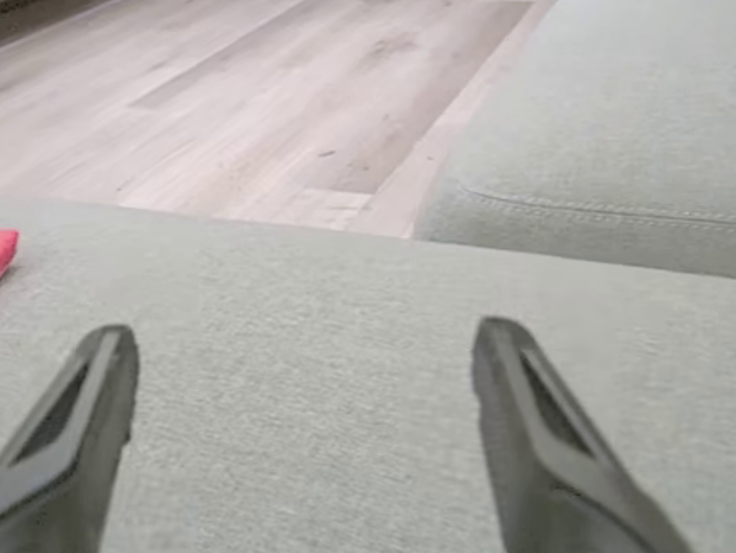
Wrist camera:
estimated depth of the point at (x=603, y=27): 80.8cm
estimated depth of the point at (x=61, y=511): 7.9cm
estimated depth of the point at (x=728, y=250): 53.9cm
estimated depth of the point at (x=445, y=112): 165.1cm
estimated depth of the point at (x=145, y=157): 159.1cm
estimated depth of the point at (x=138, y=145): 164.3cm
